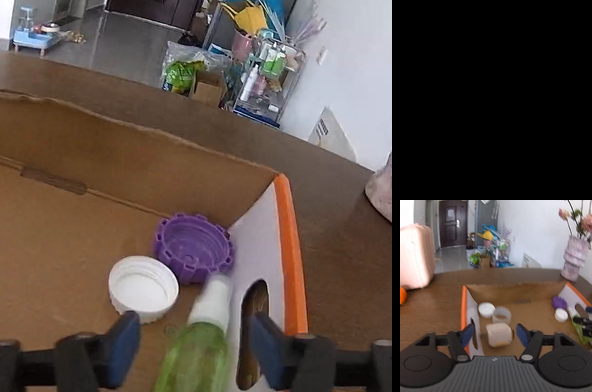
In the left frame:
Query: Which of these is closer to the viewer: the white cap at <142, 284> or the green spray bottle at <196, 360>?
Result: green spray bottle
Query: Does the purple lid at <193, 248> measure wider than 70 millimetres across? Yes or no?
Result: No.
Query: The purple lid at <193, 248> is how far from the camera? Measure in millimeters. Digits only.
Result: 238
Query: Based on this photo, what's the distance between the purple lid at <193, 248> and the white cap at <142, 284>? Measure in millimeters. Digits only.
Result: 46
